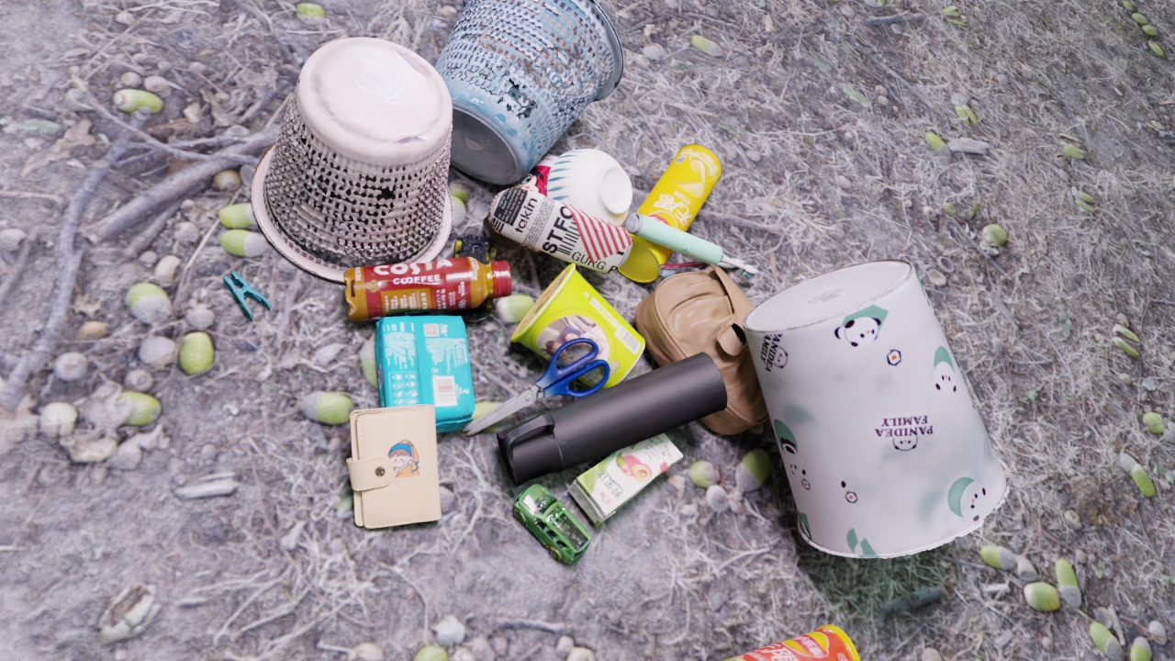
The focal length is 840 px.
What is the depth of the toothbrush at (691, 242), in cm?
104.2
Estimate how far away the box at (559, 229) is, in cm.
96.9
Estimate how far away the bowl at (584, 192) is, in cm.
103.8
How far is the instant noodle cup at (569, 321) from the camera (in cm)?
94.9
